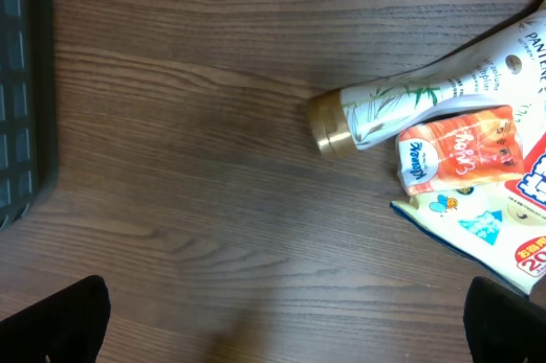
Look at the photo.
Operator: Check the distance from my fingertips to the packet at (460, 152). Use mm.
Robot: ~193mm
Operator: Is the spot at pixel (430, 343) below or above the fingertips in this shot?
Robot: below
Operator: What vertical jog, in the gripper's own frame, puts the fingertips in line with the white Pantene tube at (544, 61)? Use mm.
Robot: 45mm up
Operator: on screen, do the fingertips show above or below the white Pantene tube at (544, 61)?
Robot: below
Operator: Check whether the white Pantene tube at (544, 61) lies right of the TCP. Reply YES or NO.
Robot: YES
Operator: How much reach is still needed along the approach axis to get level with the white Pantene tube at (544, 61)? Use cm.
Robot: ~13.8cm
